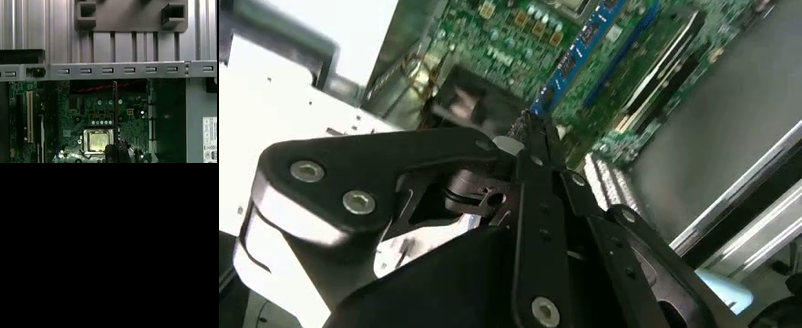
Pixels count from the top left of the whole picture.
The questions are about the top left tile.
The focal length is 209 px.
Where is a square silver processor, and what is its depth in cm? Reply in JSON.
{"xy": [97, 140], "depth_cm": 36.1}
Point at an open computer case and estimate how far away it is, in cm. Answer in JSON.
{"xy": [93, 70], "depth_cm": 21.0}
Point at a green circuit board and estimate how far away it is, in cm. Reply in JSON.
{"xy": [138, 117], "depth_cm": 36.9}
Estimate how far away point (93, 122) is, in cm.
36.0
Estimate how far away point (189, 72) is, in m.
0.214
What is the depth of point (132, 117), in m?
0.370
